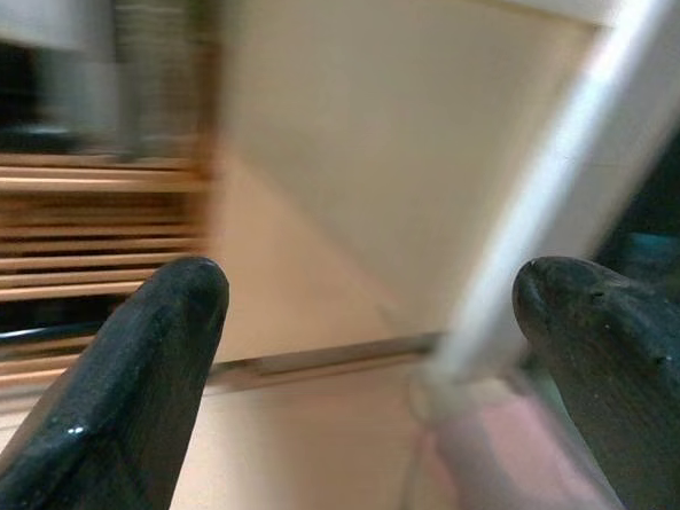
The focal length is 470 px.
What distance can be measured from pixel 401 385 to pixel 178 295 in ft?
3.141

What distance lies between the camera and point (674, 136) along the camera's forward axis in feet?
3.105

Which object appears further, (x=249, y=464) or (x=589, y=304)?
(x=249, y=464)

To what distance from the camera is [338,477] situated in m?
0.830

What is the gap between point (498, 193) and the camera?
2.897 feet

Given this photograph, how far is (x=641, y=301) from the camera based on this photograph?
7.2 centimetres

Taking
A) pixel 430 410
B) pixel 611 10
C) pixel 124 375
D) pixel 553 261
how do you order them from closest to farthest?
pixel 124 375, pixel 553 261, pixel 611 10, pixel 430 410

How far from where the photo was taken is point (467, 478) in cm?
86.4

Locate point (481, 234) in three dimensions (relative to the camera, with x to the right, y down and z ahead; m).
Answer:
(0.284, -0.042, 0.939)

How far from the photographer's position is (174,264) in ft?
0.305

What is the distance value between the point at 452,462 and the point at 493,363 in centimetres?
29.0

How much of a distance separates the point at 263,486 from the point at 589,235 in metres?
0.785

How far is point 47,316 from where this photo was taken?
34.68 inches

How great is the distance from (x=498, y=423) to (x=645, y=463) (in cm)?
97.7

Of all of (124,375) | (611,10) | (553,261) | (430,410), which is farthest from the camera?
(430,410)

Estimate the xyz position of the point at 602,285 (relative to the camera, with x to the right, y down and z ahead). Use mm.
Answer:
(44, 5, 78)

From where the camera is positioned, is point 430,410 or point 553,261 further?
point 430,410

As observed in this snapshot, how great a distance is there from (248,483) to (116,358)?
2.738ft

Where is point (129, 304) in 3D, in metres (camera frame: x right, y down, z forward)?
(-0.035, 0.008, 0.076)

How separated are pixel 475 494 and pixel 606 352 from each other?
2.963 feet

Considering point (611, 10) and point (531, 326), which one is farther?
point (611, 10)

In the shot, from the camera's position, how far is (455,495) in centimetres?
84.3

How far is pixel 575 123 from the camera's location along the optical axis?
0.756 metres
